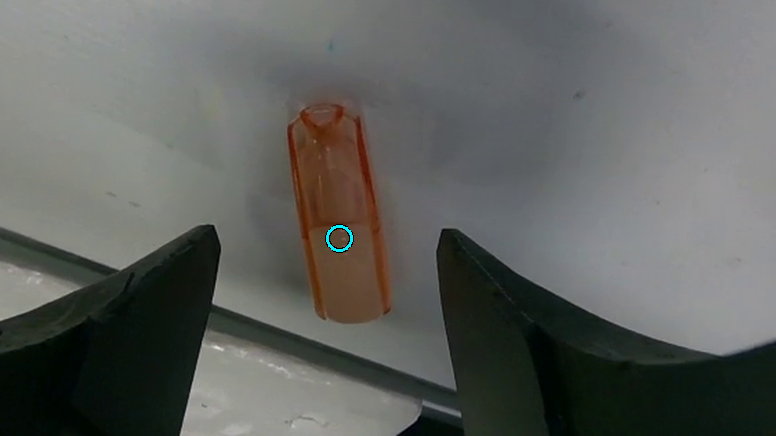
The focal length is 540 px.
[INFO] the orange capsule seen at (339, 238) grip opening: 0.9 inches
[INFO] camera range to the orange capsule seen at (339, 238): 6.5 inches
